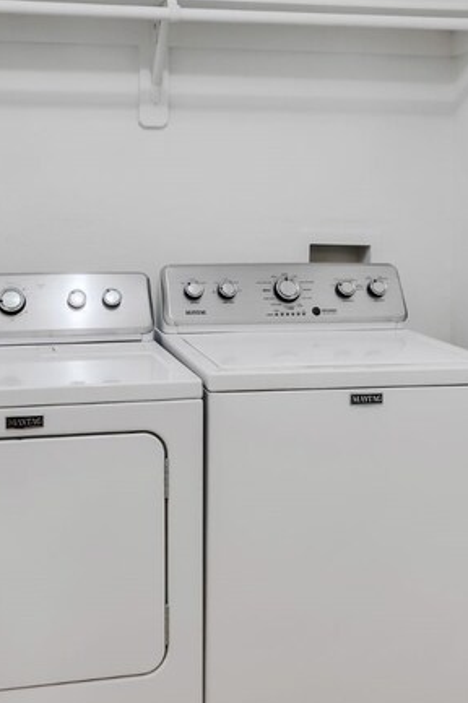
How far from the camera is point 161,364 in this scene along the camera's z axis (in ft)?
6.39

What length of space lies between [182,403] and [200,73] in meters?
1.12

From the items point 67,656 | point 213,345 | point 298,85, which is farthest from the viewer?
point 298,85

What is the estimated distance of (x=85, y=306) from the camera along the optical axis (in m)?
2.22

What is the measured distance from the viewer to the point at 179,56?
2.42 m

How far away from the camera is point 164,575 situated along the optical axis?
5.86 feet

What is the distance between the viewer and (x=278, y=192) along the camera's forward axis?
2.57m

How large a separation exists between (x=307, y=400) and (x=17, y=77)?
1.22 meters

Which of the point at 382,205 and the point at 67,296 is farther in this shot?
the point at 382,205

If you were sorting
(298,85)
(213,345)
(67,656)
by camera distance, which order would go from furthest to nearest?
(298,85) → (213,345) → (67,656)

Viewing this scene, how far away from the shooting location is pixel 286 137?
2.55 meters

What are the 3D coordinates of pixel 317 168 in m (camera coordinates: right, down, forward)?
(0.24, -0.54, 2.59)

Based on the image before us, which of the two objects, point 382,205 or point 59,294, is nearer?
point 59,294

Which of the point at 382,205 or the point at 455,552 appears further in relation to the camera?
the point at 382,205

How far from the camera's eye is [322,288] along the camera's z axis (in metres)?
2.42

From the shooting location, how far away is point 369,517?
1.88 meters

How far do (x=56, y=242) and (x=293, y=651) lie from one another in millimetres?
1200

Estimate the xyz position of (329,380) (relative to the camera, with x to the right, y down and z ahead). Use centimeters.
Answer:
(19, 5, 182)

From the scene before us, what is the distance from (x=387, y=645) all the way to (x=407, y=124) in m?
1.46

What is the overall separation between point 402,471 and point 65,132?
126cm

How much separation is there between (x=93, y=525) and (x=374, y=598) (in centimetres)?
59

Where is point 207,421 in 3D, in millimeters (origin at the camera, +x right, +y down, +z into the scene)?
(-55, 133, 1789)

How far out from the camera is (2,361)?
77.9 inches
